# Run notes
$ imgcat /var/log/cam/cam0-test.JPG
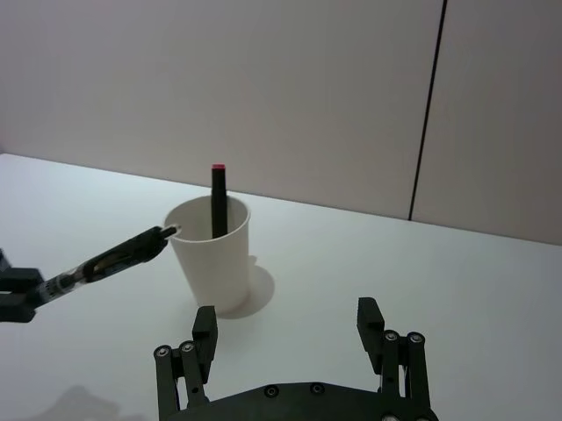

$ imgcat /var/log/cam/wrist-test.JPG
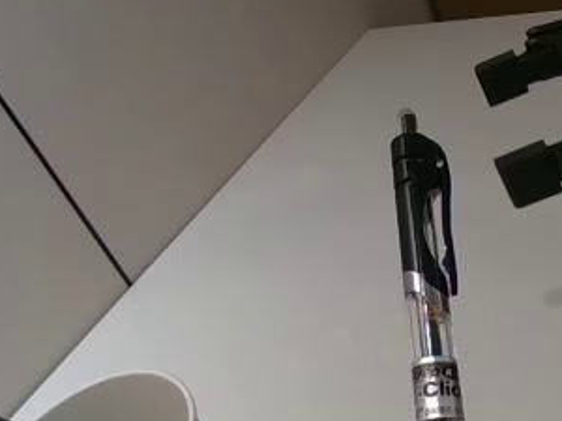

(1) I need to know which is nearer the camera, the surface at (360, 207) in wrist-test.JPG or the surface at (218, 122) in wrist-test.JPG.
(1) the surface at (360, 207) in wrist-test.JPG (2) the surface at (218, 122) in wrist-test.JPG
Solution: (1) the surface at (360, 207) in wrist-test.JPG
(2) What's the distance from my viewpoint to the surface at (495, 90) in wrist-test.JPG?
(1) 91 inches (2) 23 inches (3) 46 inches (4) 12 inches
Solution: (4) 12 inches
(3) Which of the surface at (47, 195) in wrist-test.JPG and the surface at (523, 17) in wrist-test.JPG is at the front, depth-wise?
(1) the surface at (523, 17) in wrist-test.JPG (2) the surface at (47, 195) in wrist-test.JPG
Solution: (2) the surface at (47, 195) in wrist-test.JPG
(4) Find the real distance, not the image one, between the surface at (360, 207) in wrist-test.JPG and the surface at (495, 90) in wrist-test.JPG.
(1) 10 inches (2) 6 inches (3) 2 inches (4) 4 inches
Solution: (1) 10 inches
